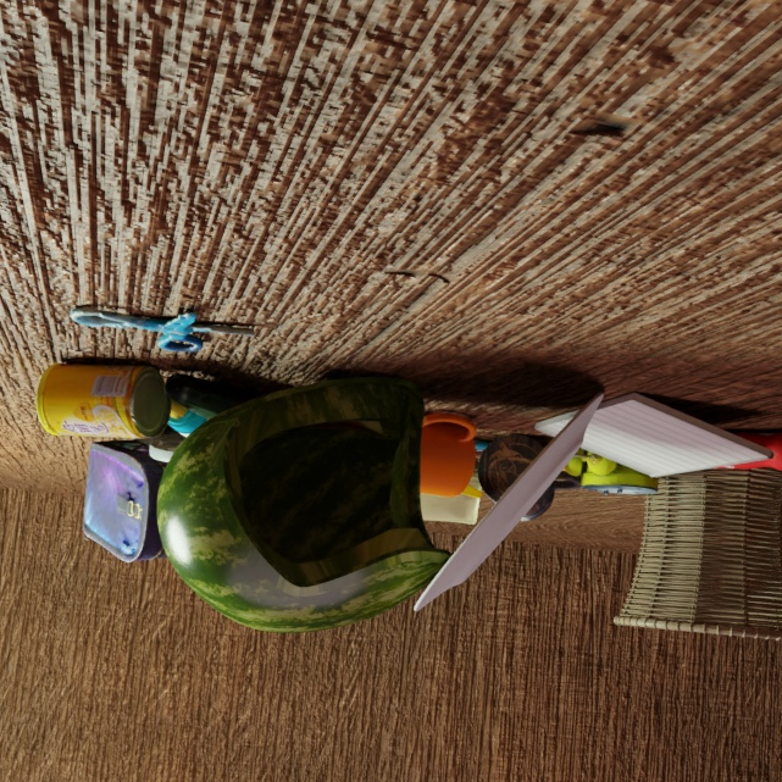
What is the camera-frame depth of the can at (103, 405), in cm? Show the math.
Edge pixels: (36, 401), (169, 401)
True span across the view ≈ 12.2 cm
Span in the image = 169 - 36 = 133 px
Focal length ≈ 1120 px
Depth = focal length · true span / span in the image = 1120 · 12.2 / 133 = 102.7 cm
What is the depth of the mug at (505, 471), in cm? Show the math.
Edge pixels: (493, 437), (549, 508)
True span across the view ≈ 10.1 cm
Span in the image = √((549 - 493)² + (508 - 437)²) = 90 px
Depth = focal length · true span / span in the image = 1120 · 10.1 / 90 = 125.7 cm
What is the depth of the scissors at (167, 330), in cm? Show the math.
Edge pixels: (73, 321), (254, 329)
True span across the view ≈ 13.5 cm
Span in the image = √((254 - 73)² + (329 - 321)²) = 181 px
Depth = focal length · true span / span in the image = 1120 · 13.5 / 181 = 83.5 cm
